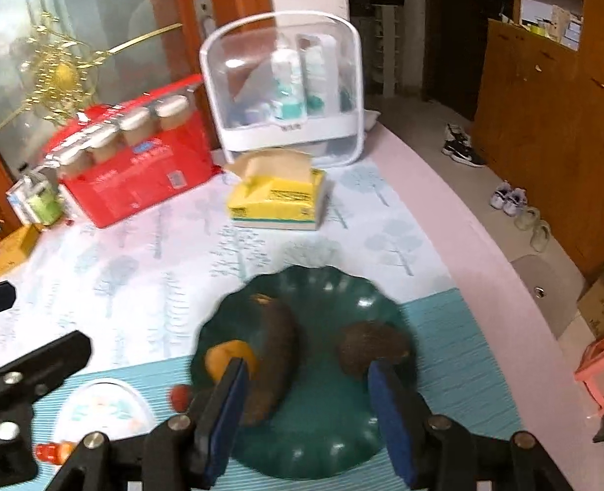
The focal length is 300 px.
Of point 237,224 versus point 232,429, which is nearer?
point 232,429

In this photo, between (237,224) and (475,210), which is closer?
(237,224)

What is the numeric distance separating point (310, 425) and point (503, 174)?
2033 mm

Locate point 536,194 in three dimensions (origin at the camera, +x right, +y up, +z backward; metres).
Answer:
(1.387, 0.362, -1.385)

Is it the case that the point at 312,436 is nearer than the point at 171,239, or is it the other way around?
the point at 312,436

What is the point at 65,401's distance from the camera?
0.931ft

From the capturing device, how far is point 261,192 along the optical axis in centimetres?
42.8

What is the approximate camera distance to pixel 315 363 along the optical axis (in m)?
0.299

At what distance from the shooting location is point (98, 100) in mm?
529

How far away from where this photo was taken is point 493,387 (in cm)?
25.4

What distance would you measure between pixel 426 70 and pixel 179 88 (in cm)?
302.2

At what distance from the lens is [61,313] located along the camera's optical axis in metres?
0.392

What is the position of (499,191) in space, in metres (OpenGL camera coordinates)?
(1.170, 0.360, -1.501)

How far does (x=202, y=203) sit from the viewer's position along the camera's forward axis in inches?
20.79

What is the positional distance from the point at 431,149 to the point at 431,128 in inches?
16.16

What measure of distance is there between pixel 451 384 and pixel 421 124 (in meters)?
2.496

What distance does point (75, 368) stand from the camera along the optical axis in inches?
3.92

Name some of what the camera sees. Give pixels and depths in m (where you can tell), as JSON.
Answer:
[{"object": "patterned glass plate", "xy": [103, 412]}, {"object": "brown overripe banana", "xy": [275, 341], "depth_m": 0.289}, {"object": "clear white-framed organizer", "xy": [283, 90]}, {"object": "small yellow box", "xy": [12, 252]}, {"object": "dark round avocado", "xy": [369, 346], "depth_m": 0.257}, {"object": "yellow tissue box", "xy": [278, 193], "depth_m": 0.425}]
